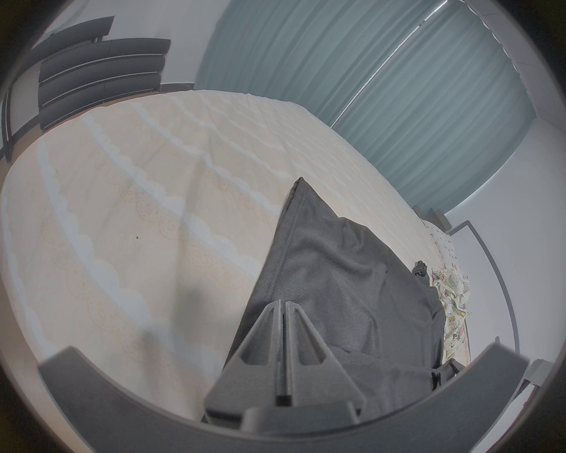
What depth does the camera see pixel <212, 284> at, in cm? The camera is 10 cm from pixel <212, 284>.
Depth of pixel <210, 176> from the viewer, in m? Estimated at 0.16 m.
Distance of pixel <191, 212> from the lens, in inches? Close to 5 in.
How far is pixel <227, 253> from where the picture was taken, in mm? The depth is 123 mm.
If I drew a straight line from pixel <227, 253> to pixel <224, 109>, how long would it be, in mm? Just about 343 mm.
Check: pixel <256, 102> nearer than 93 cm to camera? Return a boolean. True
